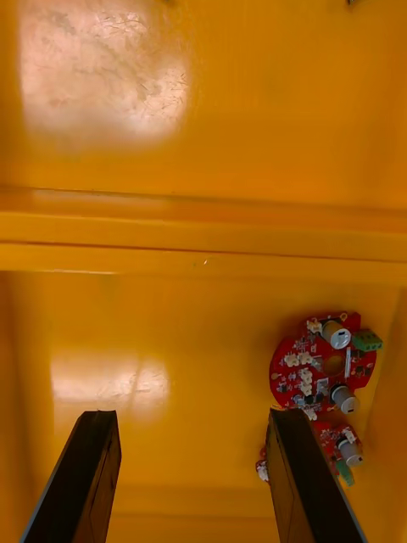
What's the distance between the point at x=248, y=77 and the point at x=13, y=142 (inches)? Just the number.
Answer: 6.2
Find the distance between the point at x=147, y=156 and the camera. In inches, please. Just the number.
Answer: 8.7
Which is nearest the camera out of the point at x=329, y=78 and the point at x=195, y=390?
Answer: point at x=329, y=78
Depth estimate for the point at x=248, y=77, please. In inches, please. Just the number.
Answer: 8.1
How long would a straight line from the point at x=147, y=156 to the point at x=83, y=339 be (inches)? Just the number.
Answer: 5.8
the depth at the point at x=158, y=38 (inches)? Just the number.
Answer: 7.8
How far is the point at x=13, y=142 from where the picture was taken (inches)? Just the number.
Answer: 8.5
